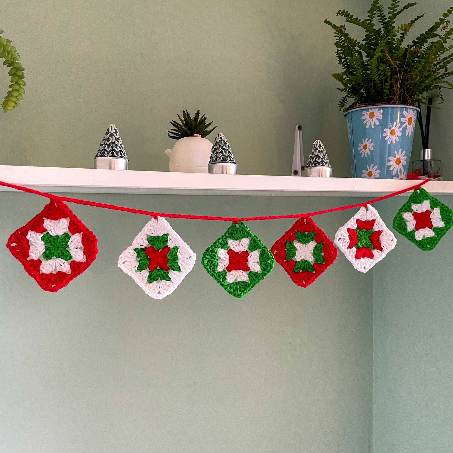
Input: Quick check: the white ceramic pot at x=190, y=155 wider than 100mm?
Output: no
Input: Quick check: the blue flower pot at x=381, y=140 wider than 60mm?
Output: yes
Input: Quick check: the green granny square at x=238, y=260 wider than 80mm?
Output: yes
Input: Need the glass diffuser bottle's length. Answer in a sentence.
Output: I'd guess 124mm.
Input: distance camera the white ceramic pot at x=190, y=155
Tell me briefly.
Output: About 873mm from the camera.
